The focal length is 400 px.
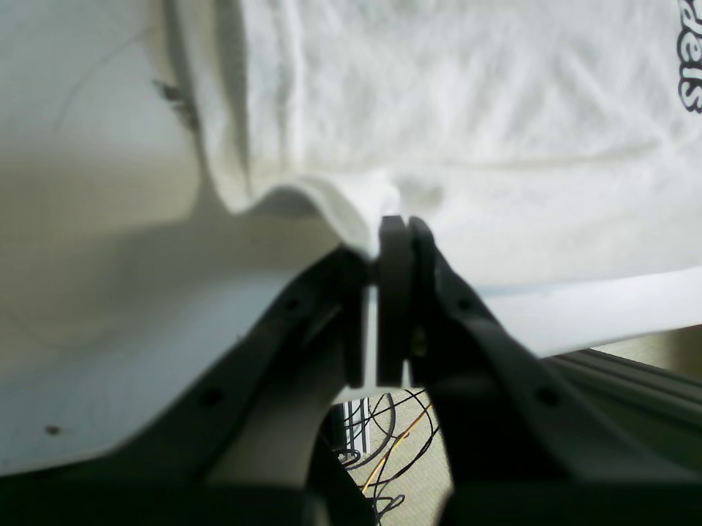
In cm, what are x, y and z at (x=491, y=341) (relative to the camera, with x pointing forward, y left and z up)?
(7.4, -2.7, -1.5)

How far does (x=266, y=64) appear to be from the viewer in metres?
0.122

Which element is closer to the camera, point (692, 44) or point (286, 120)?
point (286, 120)

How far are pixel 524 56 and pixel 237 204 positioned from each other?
0.126 meters

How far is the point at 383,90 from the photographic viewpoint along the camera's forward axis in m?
0.130

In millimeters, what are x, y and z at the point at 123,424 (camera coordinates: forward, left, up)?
(117, 63, -46)

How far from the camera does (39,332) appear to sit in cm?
10.9

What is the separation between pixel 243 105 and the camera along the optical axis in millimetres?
121

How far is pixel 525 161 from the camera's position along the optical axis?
0.157 metres

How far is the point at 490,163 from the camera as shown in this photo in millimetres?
150

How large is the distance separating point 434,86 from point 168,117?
86mm

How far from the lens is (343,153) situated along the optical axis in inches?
4.94

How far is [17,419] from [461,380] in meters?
0.113

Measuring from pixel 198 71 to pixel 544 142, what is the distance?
0.429 feet

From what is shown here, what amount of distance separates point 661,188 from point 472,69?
13.1cm

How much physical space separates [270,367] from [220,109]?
0.270ft

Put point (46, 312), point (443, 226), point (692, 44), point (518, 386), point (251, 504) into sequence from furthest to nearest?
point (692, 44) > point (443, 226) > point (46, 312) > point (518, 386) > point (251, 504)

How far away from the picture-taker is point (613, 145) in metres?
0.176

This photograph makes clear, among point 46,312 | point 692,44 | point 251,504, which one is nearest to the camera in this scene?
point 251,504

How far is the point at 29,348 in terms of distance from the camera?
10.8 centimetres

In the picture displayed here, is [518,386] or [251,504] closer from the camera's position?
[251,504]

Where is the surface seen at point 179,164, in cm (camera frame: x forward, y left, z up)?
(11.7, 4.8, 2.8)

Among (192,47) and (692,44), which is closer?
(192,47)
